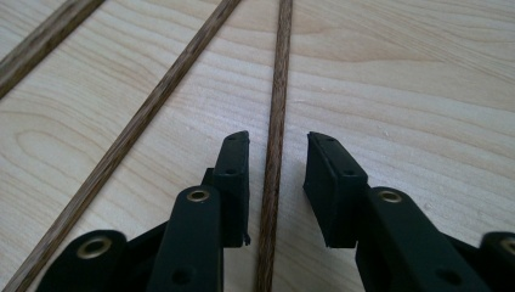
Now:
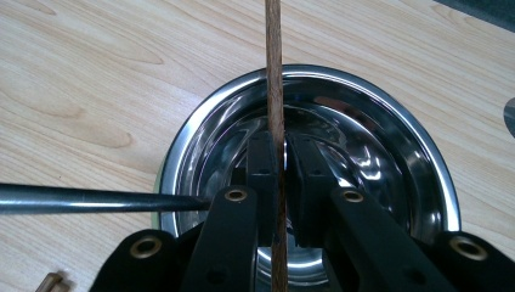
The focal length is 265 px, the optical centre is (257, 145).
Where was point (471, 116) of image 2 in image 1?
out of view
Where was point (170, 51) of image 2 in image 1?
out of view
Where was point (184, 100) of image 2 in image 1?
out of view
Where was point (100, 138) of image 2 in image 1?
out of view
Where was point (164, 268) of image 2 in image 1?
on the gripper
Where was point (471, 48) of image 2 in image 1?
out of view
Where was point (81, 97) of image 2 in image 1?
out of view
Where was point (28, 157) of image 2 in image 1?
out of view
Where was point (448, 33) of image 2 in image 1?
out of view
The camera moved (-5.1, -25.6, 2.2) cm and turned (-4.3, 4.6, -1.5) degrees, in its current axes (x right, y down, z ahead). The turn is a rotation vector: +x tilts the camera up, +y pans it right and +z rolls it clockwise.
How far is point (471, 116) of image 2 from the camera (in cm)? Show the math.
Same point in image 1: out of view, so can't triangulate
Depth by eye ≈ 20.2 cm
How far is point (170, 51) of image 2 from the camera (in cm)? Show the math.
Same point in image 1: out of view, so can't triangulate
Depth by eye ≈ 20.3 cm
